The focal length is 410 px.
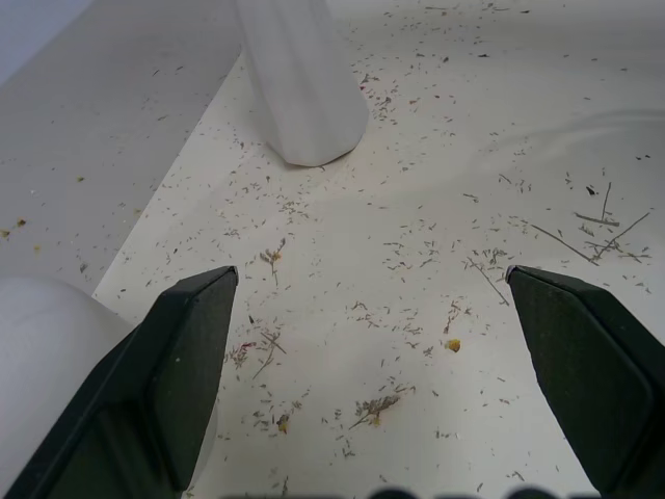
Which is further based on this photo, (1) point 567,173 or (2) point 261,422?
(1) point 567,173

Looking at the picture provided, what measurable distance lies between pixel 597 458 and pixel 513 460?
107 millimetres

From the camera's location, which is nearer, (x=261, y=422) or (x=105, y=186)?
(x=261, y=422)

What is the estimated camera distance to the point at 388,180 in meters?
0.277

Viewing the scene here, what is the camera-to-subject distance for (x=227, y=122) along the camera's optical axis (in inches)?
14.59

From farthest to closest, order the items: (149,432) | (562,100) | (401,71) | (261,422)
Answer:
(401,71)
(562,100)
(261,422)
(149,432)

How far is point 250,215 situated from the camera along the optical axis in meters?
0.288

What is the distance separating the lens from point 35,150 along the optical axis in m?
0.430

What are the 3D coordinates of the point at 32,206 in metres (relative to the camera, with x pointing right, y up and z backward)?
(-0.270, 0.042, -0.366)

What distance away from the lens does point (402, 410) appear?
187mm

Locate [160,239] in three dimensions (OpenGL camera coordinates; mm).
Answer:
(-125, 10, -297)

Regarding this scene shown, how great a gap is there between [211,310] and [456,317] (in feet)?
0.491

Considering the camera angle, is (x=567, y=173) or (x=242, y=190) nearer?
(x=567, y=173)

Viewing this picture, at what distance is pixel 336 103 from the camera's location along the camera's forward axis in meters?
0.267

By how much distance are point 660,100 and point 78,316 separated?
1.131 ft

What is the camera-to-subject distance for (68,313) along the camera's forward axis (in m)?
0.137

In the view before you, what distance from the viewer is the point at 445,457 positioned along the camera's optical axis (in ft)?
0.561

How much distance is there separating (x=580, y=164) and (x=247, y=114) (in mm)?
268

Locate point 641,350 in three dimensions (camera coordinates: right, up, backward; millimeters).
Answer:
(49, -15, -64)

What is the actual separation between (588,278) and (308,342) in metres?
0.146

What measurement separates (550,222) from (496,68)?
0.164m

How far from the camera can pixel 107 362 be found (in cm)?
6.6

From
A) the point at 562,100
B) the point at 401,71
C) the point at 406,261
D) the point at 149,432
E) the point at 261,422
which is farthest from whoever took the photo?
the point at 401,71
